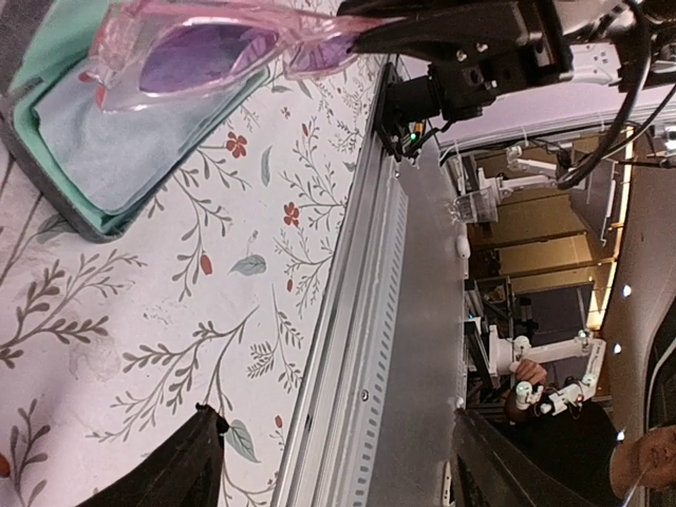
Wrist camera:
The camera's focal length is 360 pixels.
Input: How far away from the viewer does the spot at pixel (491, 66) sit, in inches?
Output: 6.7 in
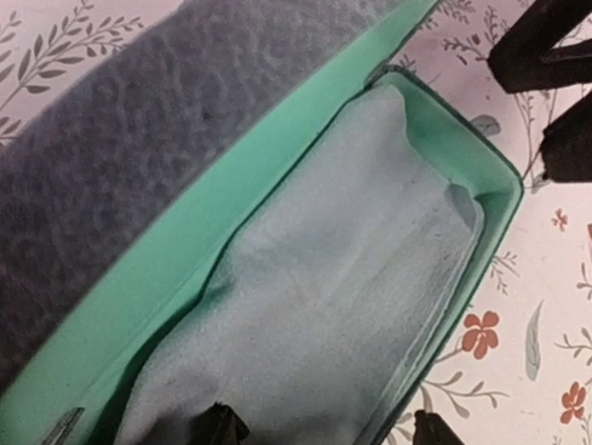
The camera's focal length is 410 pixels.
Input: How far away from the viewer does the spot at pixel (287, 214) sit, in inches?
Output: 4.2 in
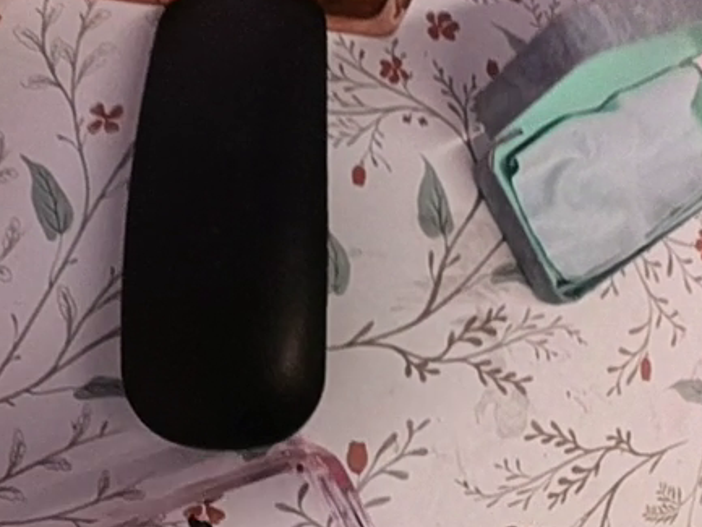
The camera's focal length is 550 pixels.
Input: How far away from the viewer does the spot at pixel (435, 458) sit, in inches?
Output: 7.4 in
